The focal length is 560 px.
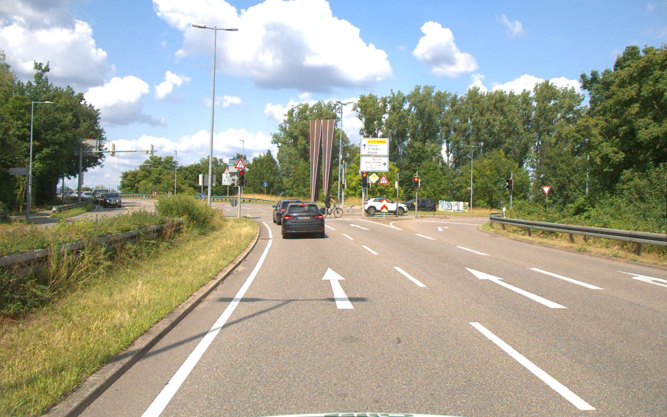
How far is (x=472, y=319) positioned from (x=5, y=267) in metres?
5.69

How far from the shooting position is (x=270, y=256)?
15.5 metres

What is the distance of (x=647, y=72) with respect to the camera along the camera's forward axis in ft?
102

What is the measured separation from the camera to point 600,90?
37206mm

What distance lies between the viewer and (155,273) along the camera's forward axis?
10137 mm

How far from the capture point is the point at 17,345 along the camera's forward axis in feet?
16.8

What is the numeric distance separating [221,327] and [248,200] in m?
69.5

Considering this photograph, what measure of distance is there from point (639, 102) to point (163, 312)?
104 ft

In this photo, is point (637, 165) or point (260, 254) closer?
point (260, 254)

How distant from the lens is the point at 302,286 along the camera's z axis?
10.1 m

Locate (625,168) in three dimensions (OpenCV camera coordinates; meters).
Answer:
(19.39, -2.36, 37.93)

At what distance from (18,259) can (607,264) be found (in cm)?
1320

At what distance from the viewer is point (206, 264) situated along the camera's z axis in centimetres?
1184

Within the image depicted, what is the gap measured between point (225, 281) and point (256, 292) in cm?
126

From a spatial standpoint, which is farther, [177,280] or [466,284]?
[466,284]

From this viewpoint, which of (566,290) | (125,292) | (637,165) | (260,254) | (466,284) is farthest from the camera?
(637,165)

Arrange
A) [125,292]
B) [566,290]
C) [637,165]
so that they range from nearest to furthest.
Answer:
[125,292]
[566,290]
[637,165]

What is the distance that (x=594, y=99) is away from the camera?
134 ft

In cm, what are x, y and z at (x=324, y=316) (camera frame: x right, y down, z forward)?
(-19, 140, 741)

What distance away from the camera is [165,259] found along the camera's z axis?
478 inches

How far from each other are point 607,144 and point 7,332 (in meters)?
33.4

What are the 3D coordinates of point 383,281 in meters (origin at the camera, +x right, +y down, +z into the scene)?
(0.83, 1.37, 10.53)
